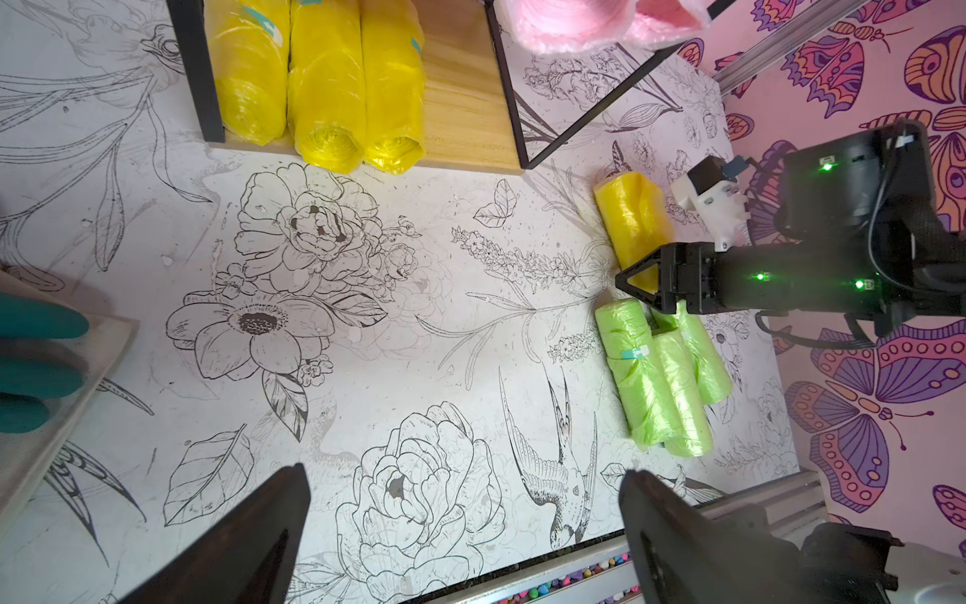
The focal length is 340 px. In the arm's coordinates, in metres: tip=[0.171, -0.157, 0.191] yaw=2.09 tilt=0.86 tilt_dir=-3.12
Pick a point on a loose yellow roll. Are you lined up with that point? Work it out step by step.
Loose yellow roll: at (633, 224)
Going straight down, the gripper lands at: (346, 429)
Error right in the image ≈ 0.301 m
Error up in the image ≈ 0.207 m
Image right, in the arm's axes = (cos(yaw), sin(yaw)) = (cos(2.09), sin(2.09)) = (-0.496, 0.868)
Image up, in the arm's axes = (-sin(yaw), cos(yaw)) = (-0.868, -0.496)
Move = error right × image right + error up × image up = 0.301 × (-0.496, 0.868) + 0.207 × (-0.868, -0.496) = (-0.329, 0.159) m
Target = tip + move = (0.171, -0.157) + (-0.329, 0.159) = (-0.158, 0.002) m
Distance to move = √((-0.329)² + 0.159²) = 0.365 m
Lined up (within 0.02 m)? 0.365 ≥ 0.02, so no
